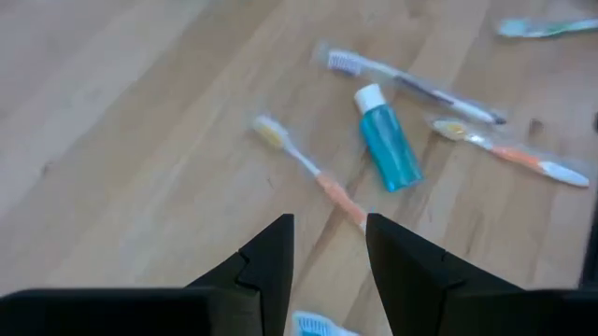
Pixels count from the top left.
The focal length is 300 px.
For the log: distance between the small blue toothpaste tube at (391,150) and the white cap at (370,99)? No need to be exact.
2 inches
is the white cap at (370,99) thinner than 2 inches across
yes
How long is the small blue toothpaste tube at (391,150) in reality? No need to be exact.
4 inches
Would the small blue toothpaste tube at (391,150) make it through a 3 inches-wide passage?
yes
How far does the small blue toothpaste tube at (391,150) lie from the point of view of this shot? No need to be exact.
10 inches
